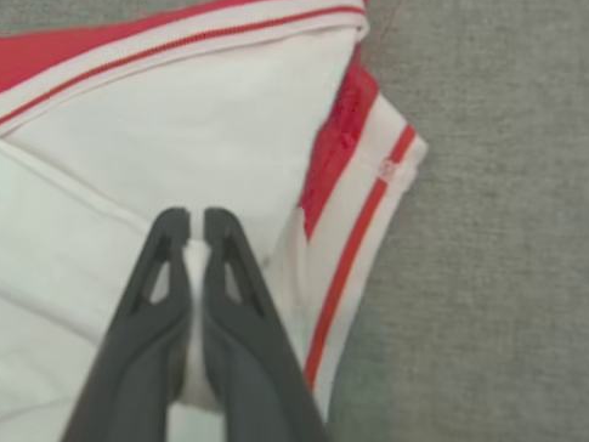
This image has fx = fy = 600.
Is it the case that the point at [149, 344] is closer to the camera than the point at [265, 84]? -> yes
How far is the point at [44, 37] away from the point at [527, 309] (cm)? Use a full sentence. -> A straight line from the point at [44, 37] to the point at [527, 309] would be 15.7 centimetres long.
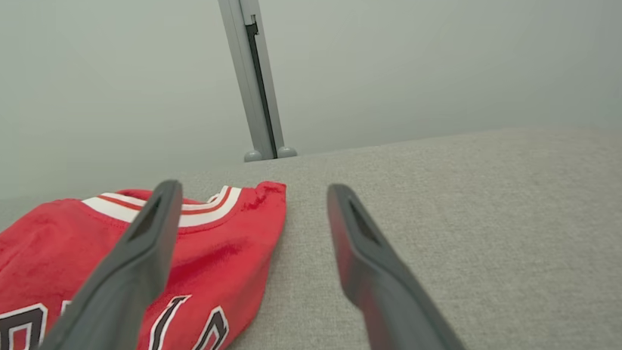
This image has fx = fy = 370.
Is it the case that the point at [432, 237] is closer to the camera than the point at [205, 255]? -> no
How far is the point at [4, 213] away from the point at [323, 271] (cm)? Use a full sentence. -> A straight line from the point at [4, 213] to the point at [323, 271] would be 44.5 centimetres long.
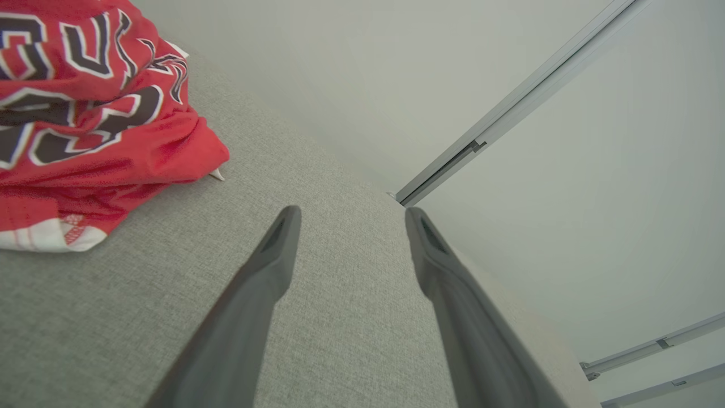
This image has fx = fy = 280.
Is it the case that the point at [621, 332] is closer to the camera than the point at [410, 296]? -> no
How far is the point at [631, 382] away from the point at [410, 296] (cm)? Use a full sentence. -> A straight line from the point at [631, 382] to the point at [410, 296] would be 152.5 centimetres long.
